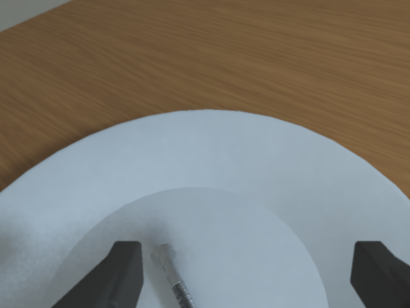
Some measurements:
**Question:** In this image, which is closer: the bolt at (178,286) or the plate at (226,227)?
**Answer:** the bolt

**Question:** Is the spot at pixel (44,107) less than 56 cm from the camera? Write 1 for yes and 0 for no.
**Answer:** 1

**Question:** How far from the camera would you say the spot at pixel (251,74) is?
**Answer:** approx. 26.1 cm

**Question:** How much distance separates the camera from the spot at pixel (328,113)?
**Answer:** approx. 21.8 cm

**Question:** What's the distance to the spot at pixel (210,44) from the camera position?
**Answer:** approx. 30.4 cm

